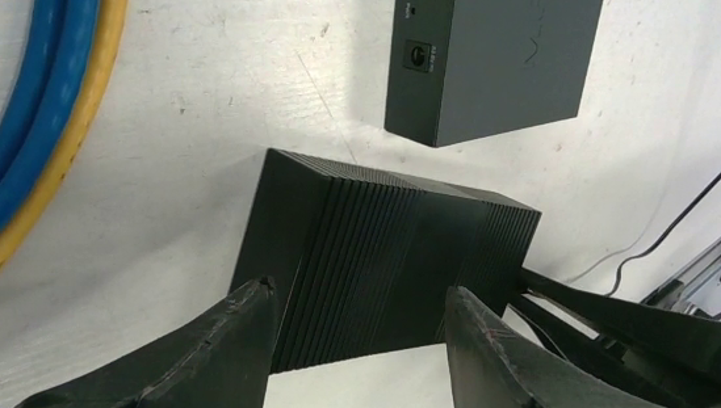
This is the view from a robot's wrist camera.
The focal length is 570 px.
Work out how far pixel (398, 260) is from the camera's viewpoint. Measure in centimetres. About 20.0 cm from the camera.
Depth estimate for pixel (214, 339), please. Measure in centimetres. I'd estimate 10.2 cm.
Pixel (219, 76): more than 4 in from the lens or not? yes
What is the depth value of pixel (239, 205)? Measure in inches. Maybe 7.1 in.
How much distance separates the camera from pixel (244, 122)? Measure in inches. Somewhere near 6.8 in.
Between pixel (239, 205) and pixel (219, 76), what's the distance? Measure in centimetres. About 4.1 cm apart.
